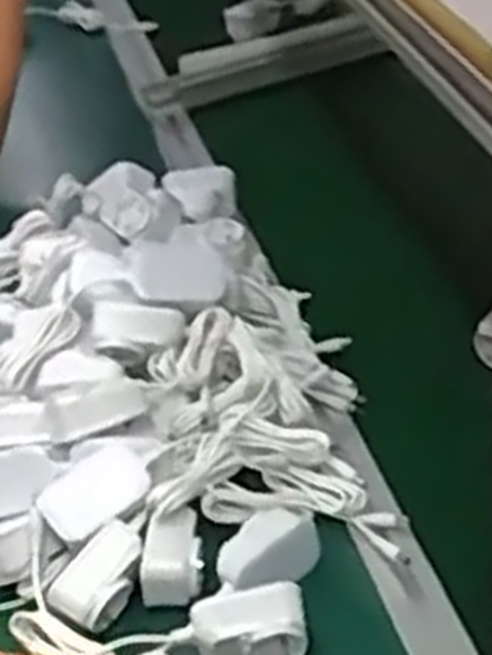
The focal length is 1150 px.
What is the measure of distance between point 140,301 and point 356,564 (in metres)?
0.260

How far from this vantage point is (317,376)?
35.38 inches

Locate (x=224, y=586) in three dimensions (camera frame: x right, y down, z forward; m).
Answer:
(-0.013, 0.164, 0.721)

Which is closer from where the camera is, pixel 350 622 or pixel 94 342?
pixel 350 622

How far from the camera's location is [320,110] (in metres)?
1.475

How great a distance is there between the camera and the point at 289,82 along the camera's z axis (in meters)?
1.458

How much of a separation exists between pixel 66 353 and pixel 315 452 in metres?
0.210

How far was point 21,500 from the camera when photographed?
0.782 m

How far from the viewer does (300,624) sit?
683mm

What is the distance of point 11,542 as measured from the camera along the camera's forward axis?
77.3 cm

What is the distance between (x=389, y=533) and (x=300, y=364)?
18.4cm

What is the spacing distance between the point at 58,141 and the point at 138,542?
1.059m

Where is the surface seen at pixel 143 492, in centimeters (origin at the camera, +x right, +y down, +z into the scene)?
(-6.7, 10.9, 76.0)

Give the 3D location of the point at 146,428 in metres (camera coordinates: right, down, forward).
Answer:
(-0.072, 0.074, 0.840)

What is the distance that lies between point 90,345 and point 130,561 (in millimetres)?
192

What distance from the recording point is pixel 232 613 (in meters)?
0.700

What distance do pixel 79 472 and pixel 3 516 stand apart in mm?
59

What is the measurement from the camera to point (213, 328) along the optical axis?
87.2 cm

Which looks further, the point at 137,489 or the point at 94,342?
the point at 94,342

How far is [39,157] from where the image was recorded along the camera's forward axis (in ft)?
5.729
